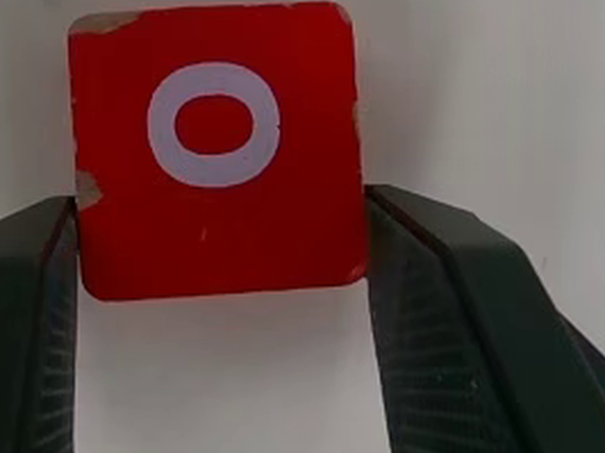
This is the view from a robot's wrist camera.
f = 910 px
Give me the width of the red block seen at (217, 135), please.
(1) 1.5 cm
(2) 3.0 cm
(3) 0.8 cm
2

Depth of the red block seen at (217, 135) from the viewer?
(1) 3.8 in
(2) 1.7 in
1

